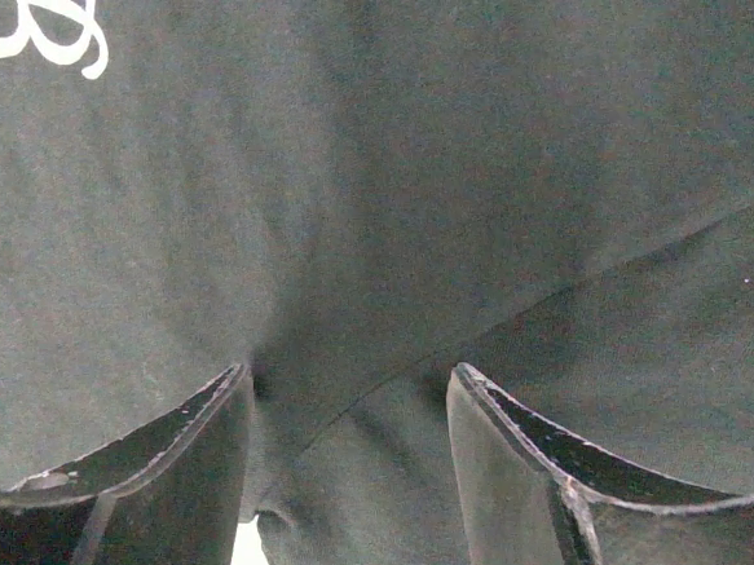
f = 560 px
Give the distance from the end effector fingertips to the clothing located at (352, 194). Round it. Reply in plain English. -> The clothing located at (352, 194) lies roughly 5 cm from the fingertips.
